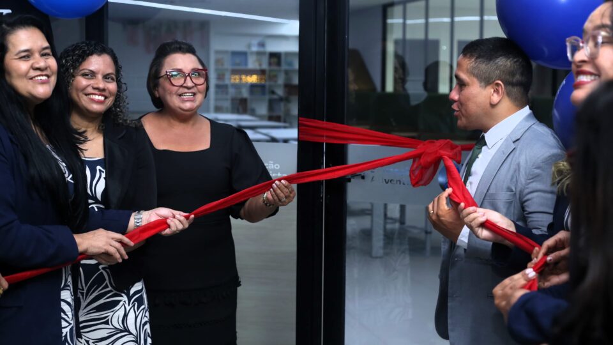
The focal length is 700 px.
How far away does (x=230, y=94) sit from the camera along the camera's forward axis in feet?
11.4

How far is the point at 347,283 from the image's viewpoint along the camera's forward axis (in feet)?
11.7

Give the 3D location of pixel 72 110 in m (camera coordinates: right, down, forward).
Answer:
(-0.89, -0.24, 2.67)

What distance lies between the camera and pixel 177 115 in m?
2.94

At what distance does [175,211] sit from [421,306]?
1.54 meters

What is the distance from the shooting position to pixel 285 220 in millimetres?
3457

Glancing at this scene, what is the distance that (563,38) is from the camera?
223 cm

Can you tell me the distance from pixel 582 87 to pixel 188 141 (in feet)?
5.58

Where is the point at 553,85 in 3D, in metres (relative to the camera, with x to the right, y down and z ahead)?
(1.37, -0.48, 3.87)

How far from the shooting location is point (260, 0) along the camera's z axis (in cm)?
338

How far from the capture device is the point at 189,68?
2924 mm

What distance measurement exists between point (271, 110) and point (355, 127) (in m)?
0.47

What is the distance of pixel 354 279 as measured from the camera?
3590 millimetres

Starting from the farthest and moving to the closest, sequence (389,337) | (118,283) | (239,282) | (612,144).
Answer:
(389,337) > (239,282) > (118,283) > (612,144)

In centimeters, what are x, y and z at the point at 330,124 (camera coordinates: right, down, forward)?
(11, -22, 324)

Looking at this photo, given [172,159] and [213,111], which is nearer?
[172,159]

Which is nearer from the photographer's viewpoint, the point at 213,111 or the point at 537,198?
the point at 537,198

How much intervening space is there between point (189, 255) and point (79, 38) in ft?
4.29

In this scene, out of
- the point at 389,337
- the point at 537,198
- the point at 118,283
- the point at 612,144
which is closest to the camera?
the point at 612,144

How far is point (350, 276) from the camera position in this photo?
11.7 feet

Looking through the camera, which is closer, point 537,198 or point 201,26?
point 537,198

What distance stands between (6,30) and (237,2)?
55.1 inches

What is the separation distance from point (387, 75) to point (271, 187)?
3.29 ft
